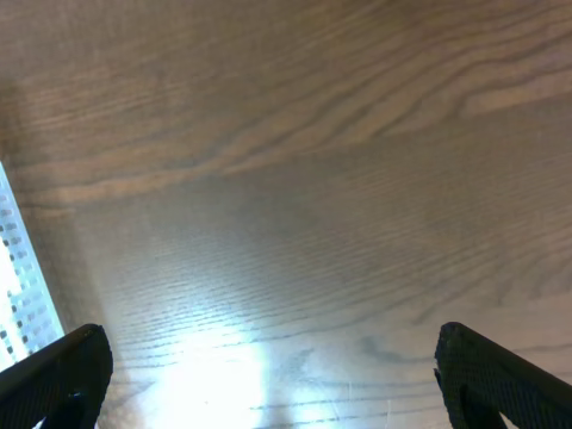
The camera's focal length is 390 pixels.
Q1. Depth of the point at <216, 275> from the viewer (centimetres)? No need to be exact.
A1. Roughly 36 cm.

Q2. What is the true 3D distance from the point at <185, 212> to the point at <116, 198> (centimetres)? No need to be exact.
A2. Roughly 7 cm.

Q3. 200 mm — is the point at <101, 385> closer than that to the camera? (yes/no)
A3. Yes.

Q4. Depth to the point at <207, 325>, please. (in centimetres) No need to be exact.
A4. Roughly 37 cm.

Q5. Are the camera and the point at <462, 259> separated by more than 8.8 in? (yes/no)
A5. Yes.

